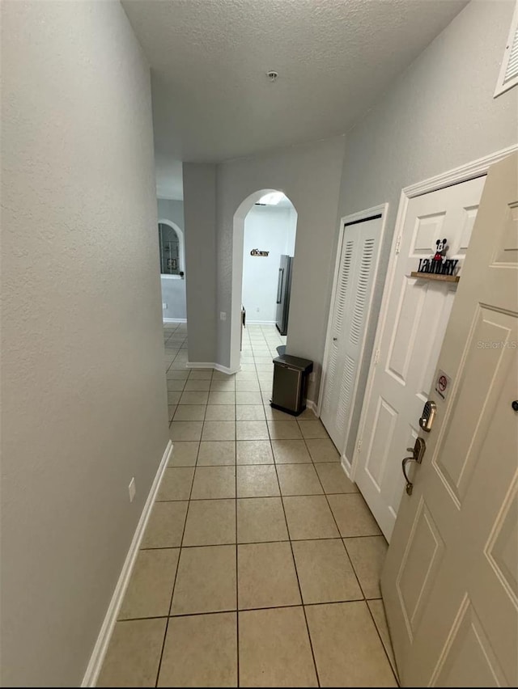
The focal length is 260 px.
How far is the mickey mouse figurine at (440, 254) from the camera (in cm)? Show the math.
Endpoints: (443, 238), (435, 273)
Real size ~ 16.4 cm
Size in the image = sqrt((443 - 435)**2 + (273 - 238)**2) = 36 px
Depth = focal length * real size / size in the image = 260 * 16.4 / 36 = 118.4 cm
